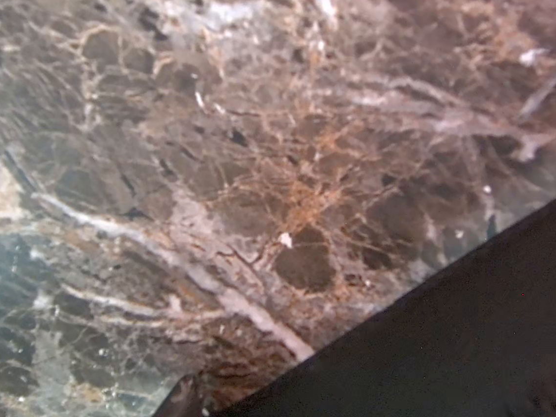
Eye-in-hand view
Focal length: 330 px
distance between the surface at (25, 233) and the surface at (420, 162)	110 mm.
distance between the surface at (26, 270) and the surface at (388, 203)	104 mm.
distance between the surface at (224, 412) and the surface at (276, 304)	38 mm.
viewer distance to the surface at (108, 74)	84 mm.
